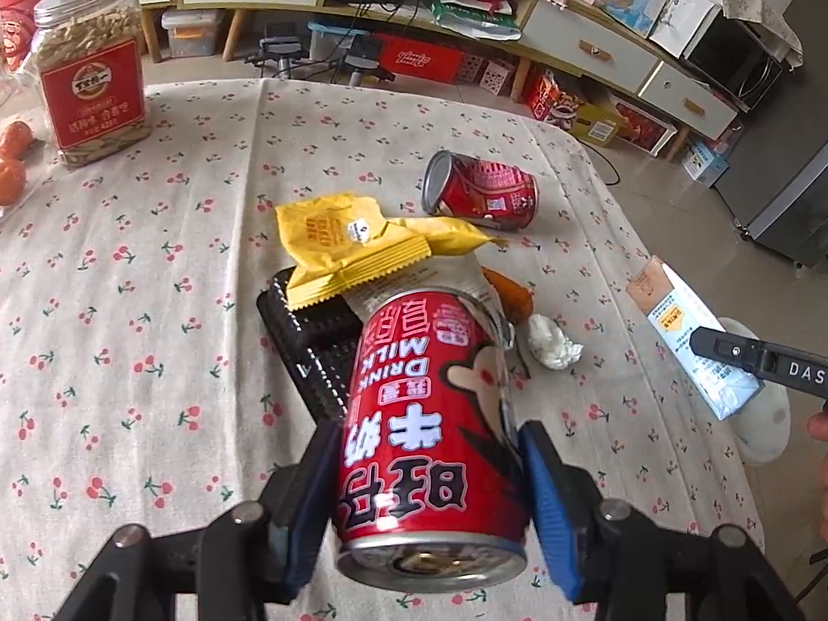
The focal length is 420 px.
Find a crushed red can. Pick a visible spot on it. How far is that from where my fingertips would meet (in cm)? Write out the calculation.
Where the fingertips would meet: at (427, 436), depth ≈ 13.1 cm
Crushed red can: at (432, 512), depth ≈ 8.2 cm
Ahead = object depth - fingertip depth = 8.2 - 13.1 = -4.9 cm
Right of the fingertips ≈ 0.1 cm
Down from the fingertips ≈ 0.4 cm
Distance = √(ahead² + right² + down²) = √((-4.9)² + 0.1² + 0.4²) = 4.9 cm
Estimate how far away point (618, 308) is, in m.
0.334
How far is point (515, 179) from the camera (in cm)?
31.4
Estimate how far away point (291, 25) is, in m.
0.833
